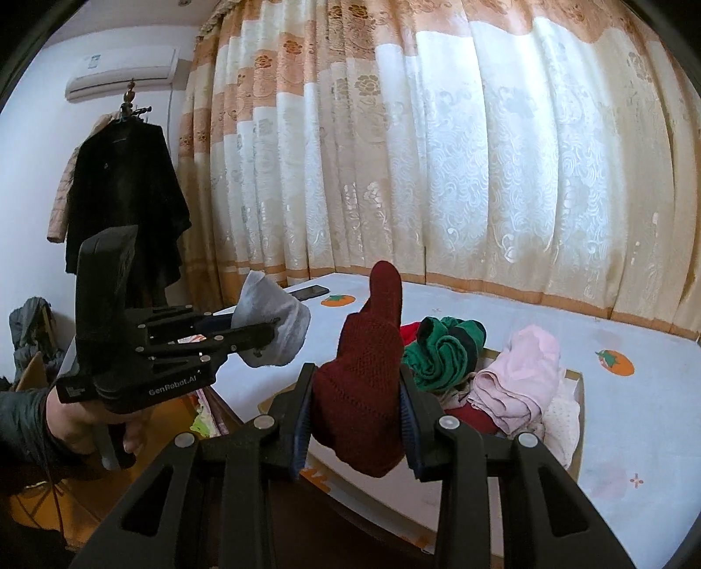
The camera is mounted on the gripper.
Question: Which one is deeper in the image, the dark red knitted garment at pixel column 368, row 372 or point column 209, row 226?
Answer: Point column 209, row 226 is deeper.

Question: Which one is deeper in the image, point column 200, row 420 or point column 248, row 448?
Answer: Point column 200, row 420 is deeper.

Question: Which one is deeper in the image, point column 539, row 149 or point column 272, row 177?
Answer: Point column 272, row 177 is deeper.

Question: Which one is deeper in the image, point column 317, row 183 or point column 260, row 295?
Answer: Point column 317, row 183 is deeper.

